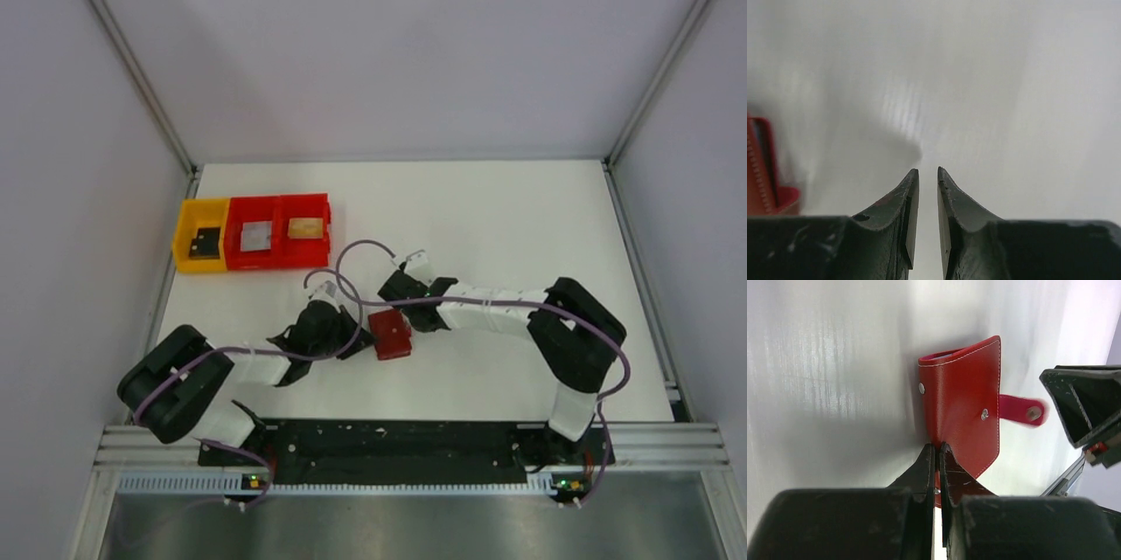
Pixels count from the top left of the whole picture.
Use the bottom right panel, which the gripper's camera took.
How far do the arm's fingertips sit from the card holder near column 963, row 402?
1.4 in.
